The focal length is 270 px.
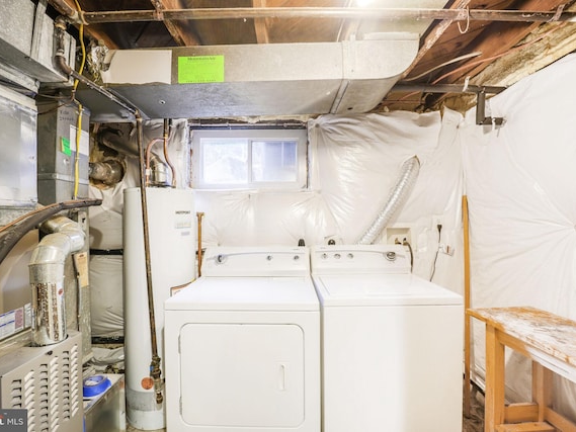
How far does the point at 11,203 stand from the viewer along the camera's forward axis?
1.37 m

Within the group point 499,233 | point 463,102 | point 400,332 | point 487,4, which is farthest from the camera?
point 463,102

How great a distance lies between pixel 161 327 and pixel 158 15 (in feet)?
5.93

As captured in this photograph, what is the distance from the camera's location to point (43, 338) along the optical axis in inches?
43.1

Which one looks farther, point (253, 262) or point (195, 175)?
point (195, 175)

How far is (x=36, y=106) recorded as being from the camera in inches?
60.3

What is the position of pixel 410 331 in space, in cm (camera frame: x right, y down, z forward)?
(61, 57, 135)

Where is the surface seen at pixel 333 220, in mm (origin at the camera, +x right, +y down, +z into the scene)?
(385, 35, 2306)

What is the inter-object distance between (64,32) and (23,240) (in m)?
1.08

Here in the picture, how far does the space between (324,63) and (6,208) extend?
1.85 metres

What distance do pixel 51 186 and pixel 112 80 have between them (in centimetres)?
72

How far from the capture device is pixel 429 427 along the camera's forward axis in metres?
1.37

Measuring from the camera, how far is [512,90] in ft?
5.86

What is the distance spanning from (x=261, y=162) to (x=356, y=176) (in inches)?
34.1

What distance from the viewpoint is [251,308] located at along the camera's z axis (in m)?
1.34

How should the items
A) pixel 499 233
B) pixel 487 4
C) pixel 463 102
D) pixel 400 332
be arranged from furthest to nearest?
pixel 463 102 → pixel 499 233 → pixel 487 4 → pixel 400 332

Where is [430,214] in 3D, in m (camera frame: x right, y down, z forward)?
(1.21, -0.01, 2.33)

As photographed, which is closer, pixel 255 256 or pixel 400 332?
pixel 400 332

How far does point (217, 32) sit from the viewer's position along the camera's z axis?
167 centimetres

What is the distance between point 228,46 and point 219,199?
1168 mm

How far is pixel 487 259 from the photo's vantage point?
6.63ft

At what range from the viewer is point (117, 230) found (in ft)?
7.12

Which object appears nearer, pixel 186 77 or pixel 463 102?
pixel 186 77
